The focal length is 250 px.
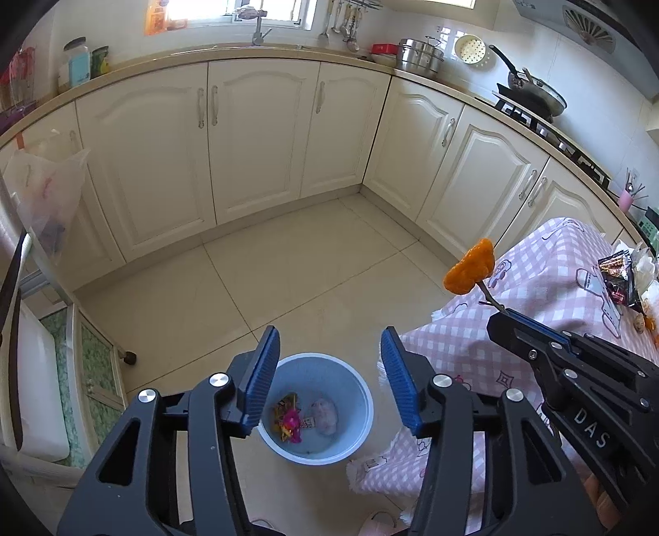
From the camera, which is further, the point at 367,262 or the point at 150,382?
the point at 367,262

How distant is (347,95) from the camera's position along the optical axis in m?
0.919

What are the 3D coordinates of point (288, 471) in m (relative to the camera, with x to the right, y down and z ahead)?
(-0.115, 0.560, 0.532)

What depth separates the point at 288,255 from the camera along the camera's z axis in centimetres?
107.3

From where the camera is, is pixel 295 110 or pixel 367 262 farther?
pixel 367 262

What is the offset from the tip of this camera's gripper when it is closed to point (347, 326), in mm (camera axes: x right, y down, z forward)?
(62, 169, 763)

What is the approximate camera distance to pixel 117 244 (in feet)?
2.298

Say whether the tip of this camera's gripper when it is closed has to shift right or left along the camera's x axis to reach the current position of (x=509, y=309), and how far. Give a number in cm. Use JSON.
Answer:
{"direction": "right", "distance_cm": 10.7}

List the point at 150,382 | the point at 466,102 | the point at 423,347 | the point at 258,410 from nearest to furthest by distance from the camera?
the point at 258,410
the point at 423,347
the point at 150,382
the point at 466,102

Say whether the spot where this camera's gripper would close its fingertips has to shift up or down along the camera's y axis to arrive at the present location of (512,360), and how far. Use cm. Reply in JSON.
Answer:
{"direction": "down", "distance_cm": 6.2}

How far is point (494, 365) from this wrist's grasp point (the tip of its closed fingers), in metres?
0.222

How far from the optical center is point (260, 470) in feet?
1.706

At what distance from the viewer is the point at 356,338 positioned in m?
0.867

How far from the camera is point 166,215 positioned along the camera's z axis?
2.613 ft

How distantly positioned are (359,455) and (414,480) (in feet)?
1.311

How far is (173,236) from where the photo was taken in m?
0.875

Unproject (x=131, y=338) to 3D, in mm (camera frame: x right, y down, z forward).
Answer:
(-703, 245, 674)

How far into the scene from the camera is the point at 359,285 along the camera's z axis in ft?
3.371

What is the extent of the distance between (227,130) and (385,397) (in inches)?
40.64

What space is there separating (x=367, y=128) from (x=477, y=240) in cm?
76.8

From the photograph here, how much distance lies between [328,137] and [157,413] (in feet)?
3.873

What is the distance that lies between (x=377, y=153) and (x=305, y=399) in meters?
1.210

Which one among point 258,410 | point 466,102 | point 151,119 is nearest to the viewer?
point 258,410

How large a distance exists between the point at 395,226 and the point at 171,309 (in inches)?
45.38

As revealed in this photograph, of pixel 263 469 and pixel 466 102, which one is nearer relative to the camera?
pixel 263 469

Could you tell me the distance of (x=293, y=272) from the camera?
101.7 cm

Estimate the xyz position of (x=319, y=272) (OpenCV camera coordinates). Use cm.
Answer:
(-4.2, 1.4, 103.7)
